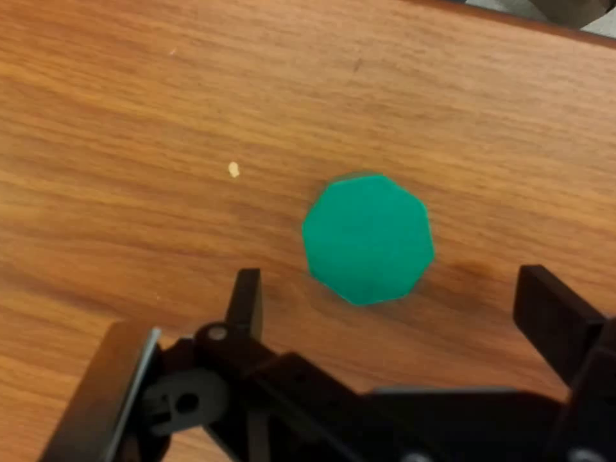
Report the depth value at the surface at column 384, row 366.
Somewhere near 20.0 cm.
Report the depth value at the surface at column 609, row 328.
Somewhere near 11.9 cm.
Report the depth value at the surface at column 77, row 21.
Somewhere near 18.6 cm.
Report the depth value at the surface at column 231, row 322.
Somewhere near 12.3 cm.
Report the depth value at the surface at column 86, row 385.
Somewhere near 9.4 cm.
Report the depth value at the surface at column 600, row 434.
Somewhere near 7.6 cm.
